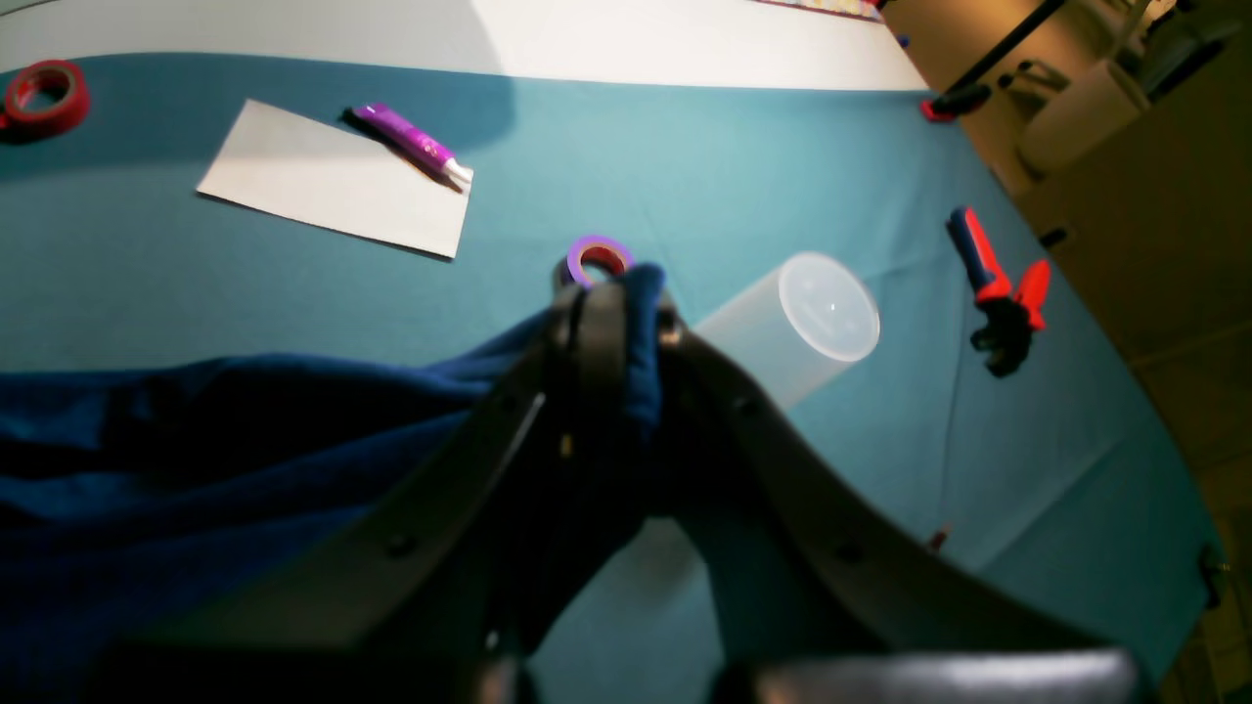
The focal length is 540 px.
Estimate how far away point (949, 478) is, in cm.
42.6
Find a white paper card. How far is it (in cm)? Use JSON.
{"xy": [297, 169], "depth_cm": 31.3}
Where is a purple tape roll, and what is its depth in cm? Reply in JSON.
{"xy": [598, 250], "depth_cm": 36.6}
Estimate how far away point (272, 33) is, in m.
0.345
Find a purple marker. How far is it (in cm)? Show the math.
Position in the image: (376, 113)
Edge pixels: (364, 106), (470, 180)
Span in pixels = sqrt((470 - 364)^2 + (180 - 106)^2) = 129 px
True span: about 7.9 cm
Depth = focal length * true span / span in pixels = 540 * 7.9 / 129 = 33.1 cm
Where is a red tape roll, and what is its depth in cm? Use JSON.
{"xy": [50, 76], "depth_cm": 27.3}
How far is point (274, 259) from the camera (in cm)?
28.6
